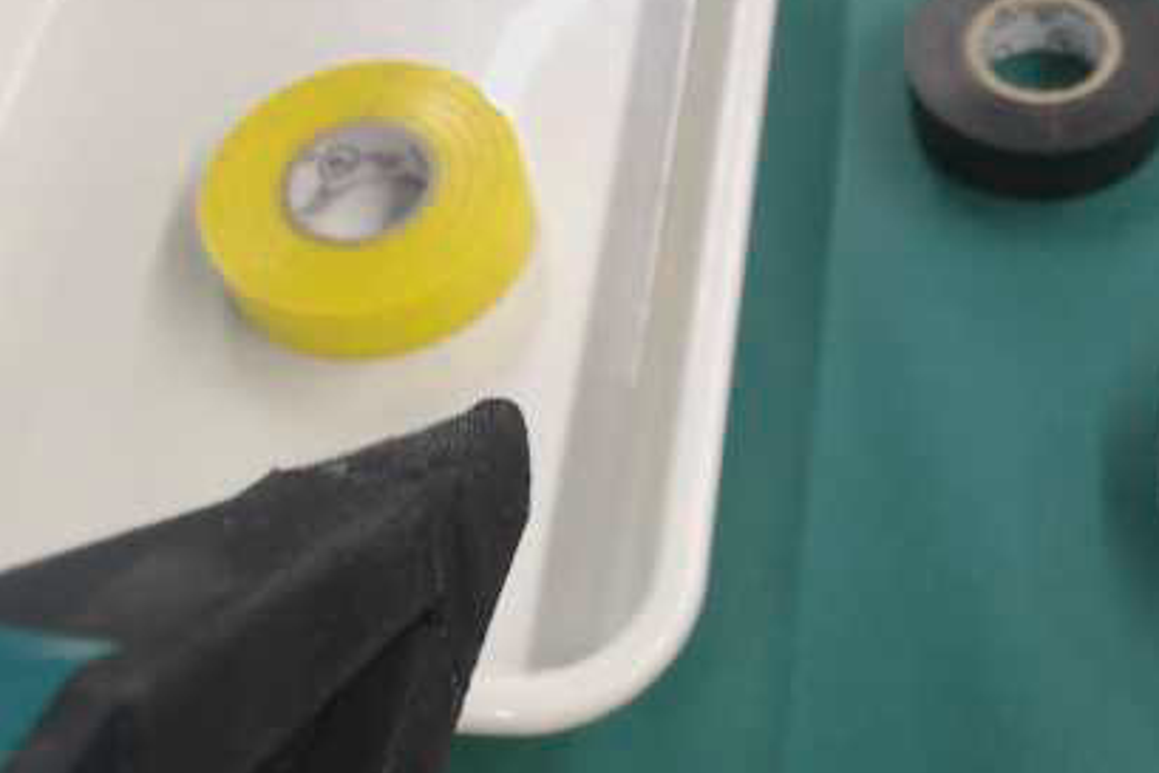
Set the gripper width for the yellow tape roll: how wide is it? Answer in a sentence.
It measures about 0.073 metres.
